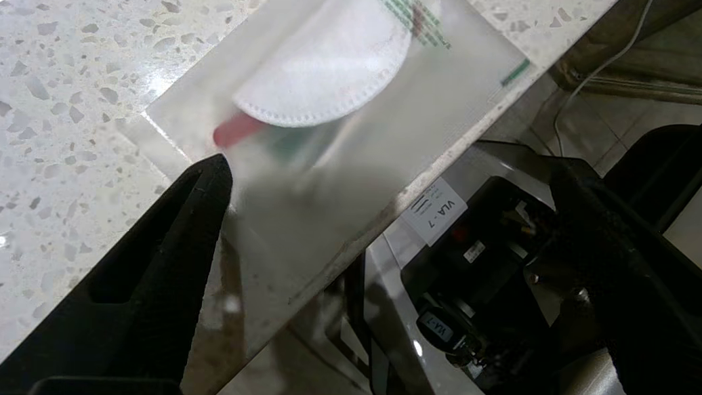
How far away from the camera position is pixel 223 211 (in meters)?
0.130

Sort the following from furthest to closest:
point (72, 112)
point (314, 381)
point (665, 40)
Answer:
1. point (665, 40)
2. point (314, 381)
3. point (72, 112)

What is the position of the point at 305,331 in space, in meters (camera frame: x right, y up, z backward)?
(-0.095, -0.284, -0.933)

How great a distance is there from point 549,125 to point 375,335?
665 mm

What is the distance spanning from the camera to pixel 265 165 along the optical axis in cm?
13.1

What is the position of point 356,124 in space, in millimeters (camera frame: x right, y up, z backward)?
(2, 23, -136)

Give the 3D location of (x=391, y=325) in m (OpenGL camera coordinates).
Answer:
(0.068, -0.215, -0.736)

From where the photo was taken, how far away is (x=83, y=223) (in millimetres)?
123

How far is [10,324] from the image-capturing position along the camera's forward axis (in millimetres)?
118

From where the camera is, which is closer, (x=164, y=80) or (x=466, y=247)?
(x=164, y=80)

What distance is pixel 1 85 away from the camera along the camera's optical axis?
0.123 metres

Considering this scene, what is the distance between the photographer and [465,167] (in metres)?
0.805

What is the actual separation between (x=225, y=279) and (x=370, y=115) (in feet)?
0.215

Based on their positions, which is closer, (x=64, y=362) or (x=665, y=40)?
(x=64, y=362)

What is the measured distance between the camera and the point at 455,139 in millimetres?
141

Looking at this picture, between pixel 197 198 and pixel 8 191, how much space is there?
0.054 m

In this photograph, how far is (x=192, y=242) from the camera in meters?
0.109

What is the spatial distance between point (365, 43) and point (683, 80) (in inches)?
51.38

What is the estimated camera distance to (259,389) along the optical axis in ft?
2.973

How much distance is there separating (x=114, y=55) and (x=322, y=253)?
0.272 ft

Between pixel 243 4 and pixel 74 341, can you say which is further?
pixel 243 4

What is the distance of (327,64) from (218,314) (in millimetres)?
81

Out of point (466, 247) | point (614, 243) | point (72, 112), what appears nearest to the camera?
point (614, 243)
